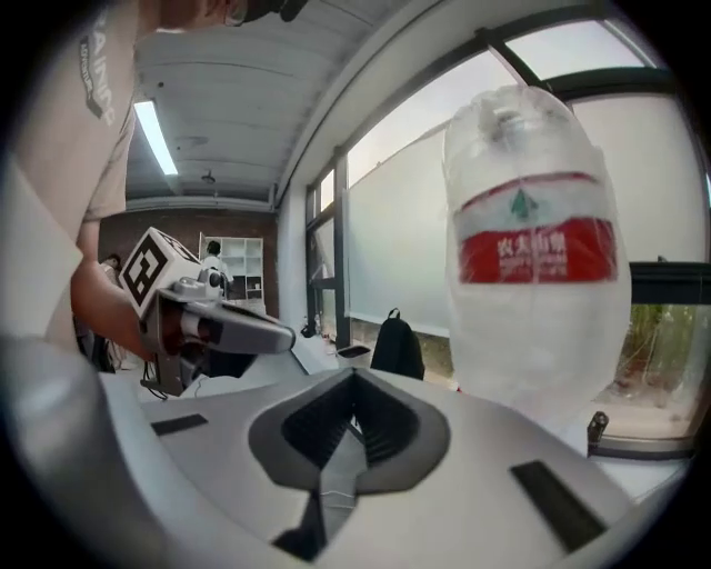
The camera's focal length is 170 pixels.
sensor-to-point at x=298, y=348 distance (feet): 6.6
sensor-to-point at x=241, y=151 distance (feet): 5.3
sensor-to-point at x=280, y=270 distance (feet): 9.1
sensor-to-point at x=489, y=158 distance (feet): 0.4
sensor-to-point at x=294, y=271 distance (feet): 7.5
